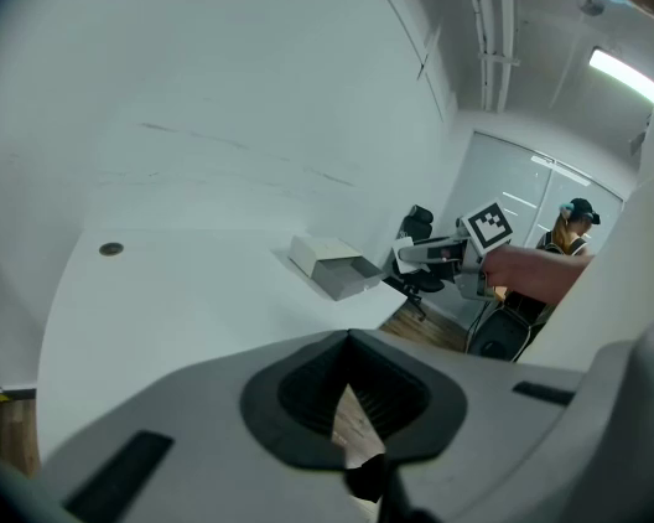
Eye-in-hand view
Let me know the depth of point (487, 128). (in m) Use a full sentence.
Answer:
In camera coordinates, point (487, 128) has a depth of 1.499 meters.
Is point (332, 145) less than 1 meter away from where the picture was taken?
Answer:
Yep.
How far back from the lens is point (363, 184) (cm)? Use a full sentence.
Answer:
The estimated depth of point (363, 184) from the camera is 107.6 centimeters.
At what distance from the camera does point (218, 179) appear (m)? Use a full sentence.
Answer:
The z-distance from the camera to point (218, 179) is 0.518 meters.
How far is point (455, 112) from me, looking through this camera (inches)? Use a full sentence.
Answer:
Seen from the camera, point (455, 112) lies at a depth of 64.0 inches.
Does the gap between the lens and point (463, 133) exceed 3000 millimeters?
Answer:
Nope.
